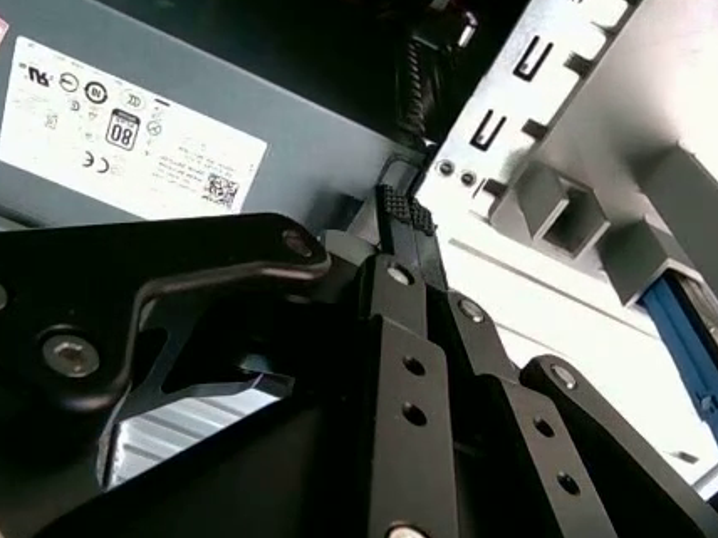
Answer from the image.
Determine whether the grey holder at x=688, y=176 is positioned farther from the camera than the point at x=562, y=284.
no

How far is the blue rail at x=698, y=362 from where the picture was taken?
0.310 m

what depth is the point at x=440, y=57 at
0.314 m

The point at x=639, y=17 and the point at x=562, y=284: distance?
0.161 m

From the camera's point of view, is the point at x=393, y=228 more than 0.3 m away?
no

